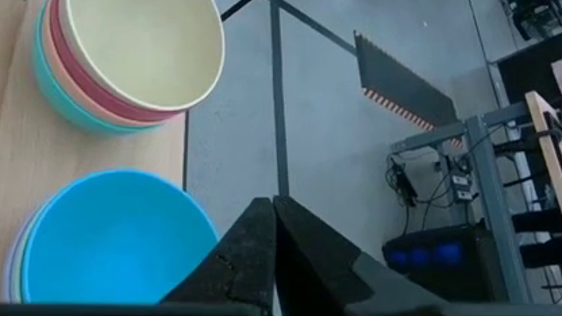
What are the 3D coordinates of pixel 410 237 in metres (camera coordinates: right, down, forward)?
(0.650, 0.402, 2.357)

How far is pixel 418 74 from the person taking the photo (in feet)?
11.187

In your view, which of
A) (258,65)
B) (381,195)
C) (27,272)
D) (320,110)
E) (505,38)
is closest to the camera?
(27,272)

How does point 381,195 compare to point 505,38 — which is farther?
point 505,38

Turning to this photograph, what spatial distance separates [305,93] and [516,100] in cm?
314.8

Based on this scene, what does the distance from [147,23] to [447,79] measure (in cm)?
380.9

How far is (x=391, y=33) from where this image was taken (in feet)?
10.830

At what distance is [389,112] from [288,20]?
0.972 meters

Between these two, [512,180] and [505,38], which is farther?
[505,38]

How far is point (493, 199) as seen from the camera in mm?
2314

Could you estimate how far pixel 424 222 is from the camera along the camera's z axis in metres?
2.692

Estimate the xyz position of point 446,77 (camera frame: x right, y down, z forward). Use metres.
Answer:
(1.370, -0.679, 3.834)

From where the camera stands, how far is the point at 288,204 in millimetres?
101

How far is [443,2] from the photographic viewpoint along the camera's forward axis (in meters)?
4.398

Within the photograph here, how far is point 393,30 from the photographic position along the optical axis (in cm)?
335.7

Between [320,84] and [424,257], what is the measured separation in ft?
3.340

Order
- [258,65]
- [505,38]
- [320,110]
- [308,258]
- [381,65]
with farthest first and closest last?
[505,38], [381,65], [320,110], [258,65], [308,258]

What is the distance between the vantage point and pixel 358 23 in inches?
116.68

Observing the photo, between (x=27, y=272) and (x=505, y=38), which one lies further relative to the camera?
(x=505, y=38)

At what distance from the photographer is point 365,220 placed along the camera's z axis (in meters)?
2.354

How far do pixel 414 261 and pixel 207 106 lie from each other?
1.308 metres

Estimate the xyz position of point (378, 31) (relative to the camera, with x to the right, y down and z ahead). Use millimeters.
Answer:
(679, -893, 3156)

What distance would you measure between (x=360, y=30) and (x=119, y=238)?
283.5 cm
